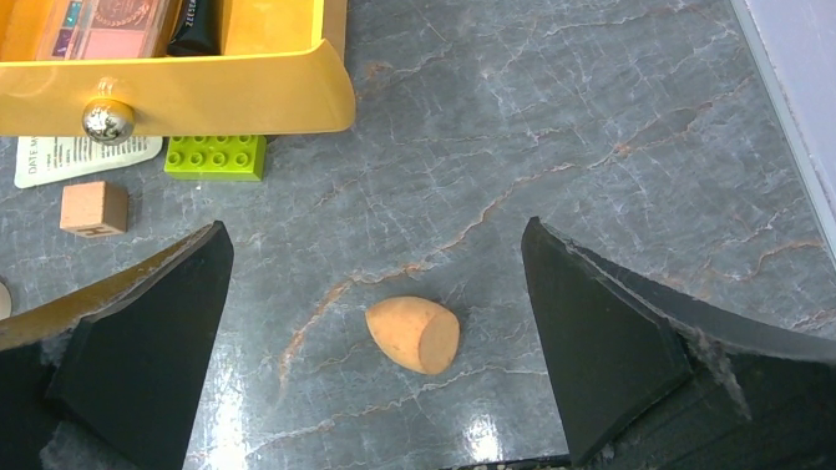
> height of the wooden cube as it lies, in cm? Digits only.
3.0
